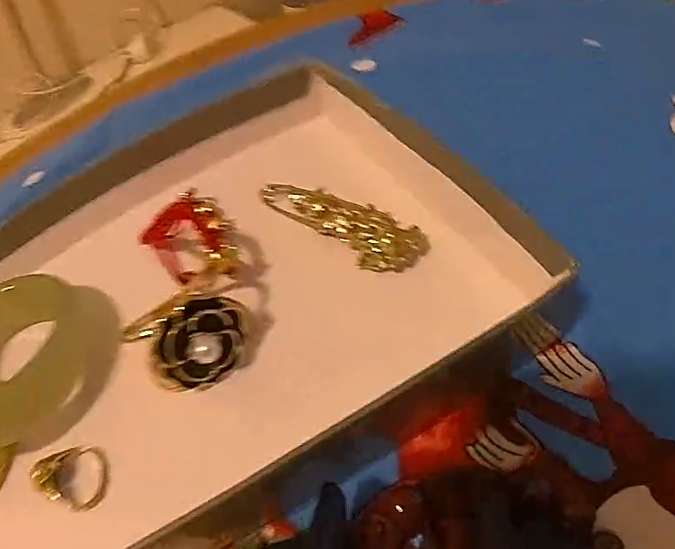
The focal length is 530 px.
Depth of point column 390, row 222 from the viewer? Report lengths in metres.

0.184 m

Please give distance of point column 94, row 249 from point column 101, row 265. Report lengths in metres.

0.013 m

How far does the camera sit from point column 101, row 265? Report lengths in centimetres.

21.4 cm

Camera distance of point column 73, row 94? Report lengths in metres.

0.767 m

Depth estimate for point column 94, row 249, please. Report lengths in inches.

8.7 in

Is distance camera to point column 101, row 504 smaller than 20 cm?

yes

